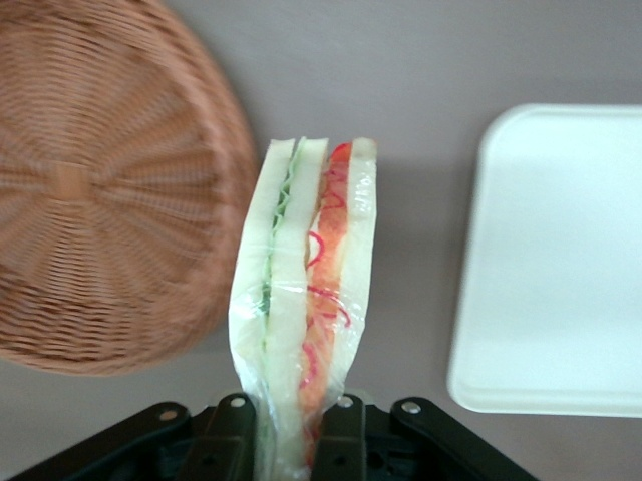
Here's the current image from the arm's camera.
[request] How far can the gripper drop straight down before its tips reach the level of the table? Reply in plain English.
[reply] The drop is 16.3 cm.
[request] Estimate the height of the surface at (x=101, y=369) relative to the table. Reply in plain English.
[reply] Its height is 5.2 cm.
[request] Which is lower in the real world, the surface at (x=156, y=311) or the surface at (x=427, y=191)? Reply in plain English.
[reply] The surface at (x=427, y=191) is lower.
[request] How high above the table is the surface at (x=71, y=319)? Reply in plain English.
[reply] Its height is 2.1 cm.
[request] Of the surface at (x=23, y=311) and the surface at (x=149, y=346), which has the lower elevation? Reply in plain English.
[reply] It's the surface at (x=23, y=311).
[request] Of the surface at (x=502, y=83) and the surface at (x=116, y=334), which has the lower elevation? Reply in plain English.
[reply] It's the surface at (x=502, y=83).
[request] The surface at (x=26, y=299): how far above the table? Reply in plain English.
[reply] It's 1.7 cm up.
